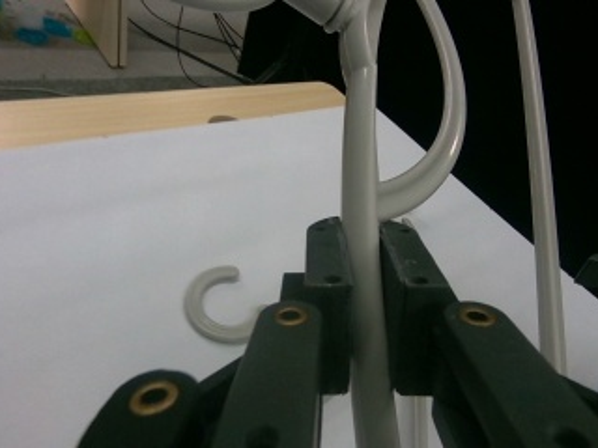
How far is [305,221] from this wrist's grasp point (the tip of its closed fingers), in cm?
29.4

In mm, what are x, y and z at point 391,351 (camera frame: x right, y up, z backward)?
(20, -28, -86)

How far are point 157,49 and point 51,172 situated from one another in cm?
174.0

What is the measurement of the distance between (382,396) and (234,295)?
0.794ft

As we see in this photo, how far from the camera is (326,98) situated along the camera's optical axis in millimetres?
640

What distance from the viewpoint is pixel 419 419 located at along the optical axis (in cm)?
29.3

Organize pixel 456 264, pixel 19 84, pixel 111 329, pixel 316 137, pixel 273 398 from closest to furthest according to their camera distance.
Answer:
1. pixel 273 398
2. pixel 111 329
3. pixel 456 264
4. pixel 316 137
5. pixel 19 84

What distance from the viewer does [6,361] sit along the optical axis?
0.243 m

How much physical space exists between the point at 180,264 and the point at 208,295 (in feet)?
0.116

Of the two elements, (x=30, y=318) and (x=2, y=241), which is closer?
(x=30, y=318)

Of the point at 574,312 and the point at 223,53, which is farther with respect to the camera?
the point at 223,53

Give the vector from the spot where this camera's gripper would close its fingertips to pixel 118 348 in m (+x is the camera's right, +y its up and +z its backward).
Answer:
(-0.132, -0.072, -0.155)

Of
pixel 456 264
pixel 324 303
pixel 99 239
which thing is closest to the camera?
pixel 324 303

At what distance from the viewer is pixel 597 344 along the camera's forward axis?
41.4 cm

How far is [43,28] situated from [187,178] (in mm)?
1748

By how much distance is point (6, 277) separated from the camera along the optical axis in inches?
10.89

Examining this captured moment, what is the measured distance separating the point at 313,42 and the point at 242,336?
4.241 ft

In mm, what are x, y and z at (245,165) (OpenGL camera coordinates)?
(-56, 62, -435)

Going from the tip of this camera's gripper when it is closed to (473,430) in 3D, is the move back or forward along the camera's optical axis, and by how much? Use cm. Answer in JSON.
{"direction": "back", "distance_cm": 5.1}

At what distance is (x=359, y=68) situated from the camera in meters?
0.132

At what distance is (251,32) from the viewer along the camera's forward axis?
1481 mm

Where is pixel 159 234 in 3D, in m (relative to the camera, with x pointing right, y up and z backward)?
(-0.113, -0.008, -0.339)

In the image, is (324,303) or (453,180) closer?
(324,303)

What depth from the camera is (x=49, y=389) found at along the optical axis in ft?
0.787

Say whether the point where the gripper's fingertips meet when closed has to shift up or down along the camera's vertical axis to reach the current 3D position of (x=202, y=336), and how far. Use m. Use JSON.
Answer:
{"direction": "down", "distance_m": 0.072}

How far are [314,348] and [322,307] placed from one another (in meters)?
0.016

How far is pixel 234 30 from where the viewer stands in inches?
79.79
